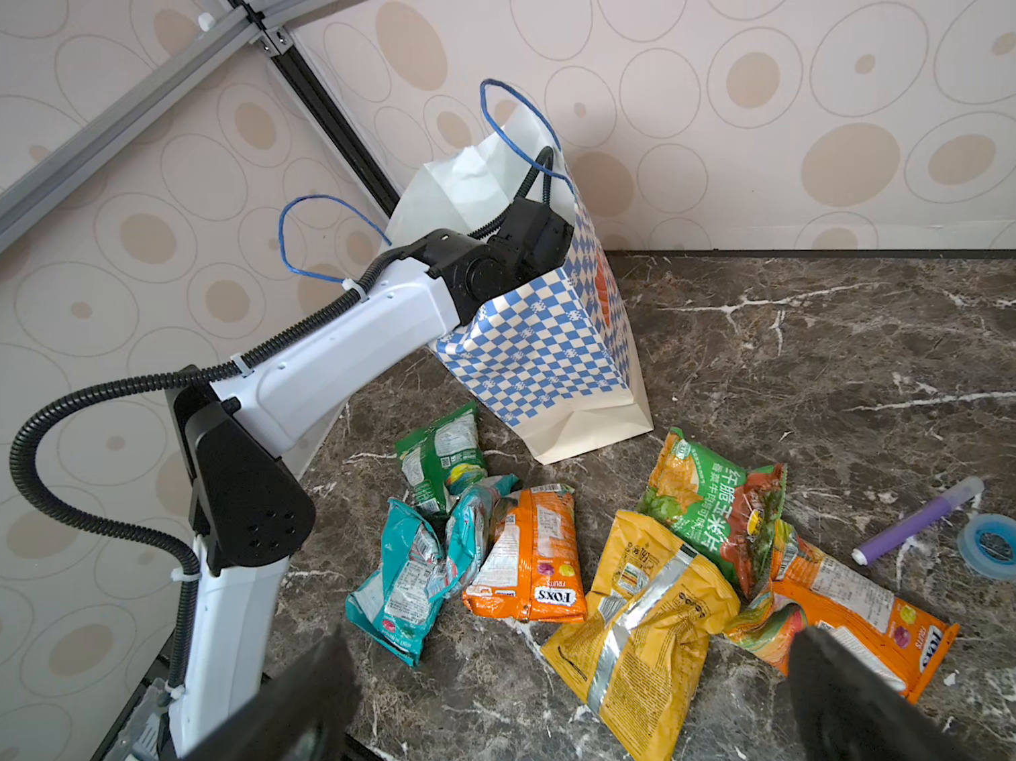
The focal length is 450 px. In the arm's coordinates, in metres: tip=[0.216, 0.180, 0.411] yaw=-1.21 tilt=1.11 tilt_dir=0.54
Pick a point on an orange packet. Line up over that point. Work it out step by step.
Orange packet: at (528, 584)
Going straight down, the gripper lands at: (725, 721)
Gap right in the image ≈ -0.174 m
Gap up in the image ≈ 0.111 m
Image right, in the arm's axes = (cos(yaw), sin(yaw)) = (cos(-1.21), sin(-1.21)) = (0.353, -0.936)
Image up, in the arm's axes = (-sin(yaw), cos(yaw)) = (0.936, 0.353)
Move = gap right × image right + gap up × image up = -0.174 × (0.353, -0.936) + 0.111 × (0.936, 0.353) = (0.042, 0.202) m
New position = tip + move = (0.216, 0.180) + (0.042, 0.202) = (0.258, 0.382) m
Length of the move = √(0.042² + 0.202²) = 0.206 m
Lined up already (within 0.02 m)? 0.206 ≥ 0.02, so no
